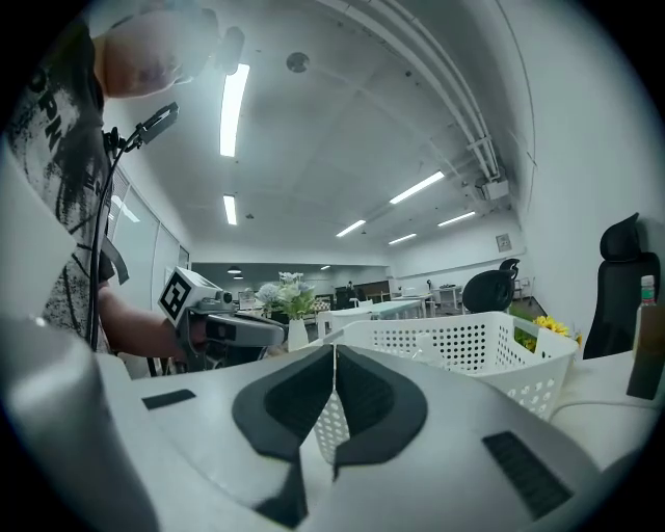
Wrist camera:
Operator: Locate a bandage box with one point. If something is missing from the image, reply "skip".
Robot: skip
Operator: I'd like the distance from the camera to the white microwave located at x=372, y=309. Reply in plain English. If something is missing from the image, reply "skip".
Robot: skip
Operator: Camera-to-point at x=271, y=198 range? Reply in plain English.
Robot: Along the camera's viewing axis, the point at x=271, y=198 is 3.97 metres out.
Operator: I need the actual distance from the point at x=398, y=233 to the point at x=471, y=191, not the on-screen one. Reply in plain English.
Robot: The point at x=398, y=233 and the point at x=471, y=191 sit about 3.85 metres from each other.
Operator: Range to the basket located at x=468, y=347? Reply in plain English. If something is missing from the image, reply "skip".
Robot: From the lens, the basket located at x=468, y=347 is about 0.27 metres away.
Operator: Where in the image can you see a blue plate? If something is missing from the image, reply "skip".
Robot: skip
